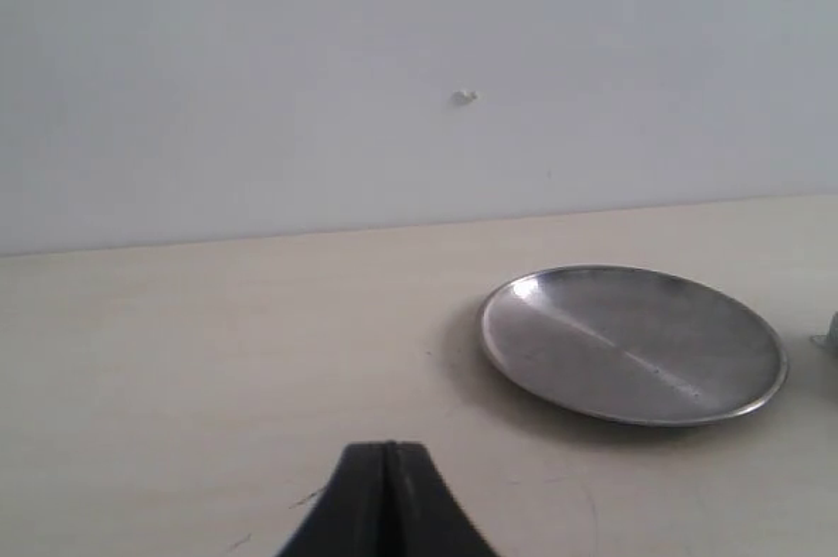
### Please estimate how far the plate at pixel (644,347) lies ahead of the gripper tips along its pointing axis. Report lengths in centimeters. Roughly is fine. Leave out the unit.
36

### Do we move right or left to line up with the plate at pixel (644,347)?
right

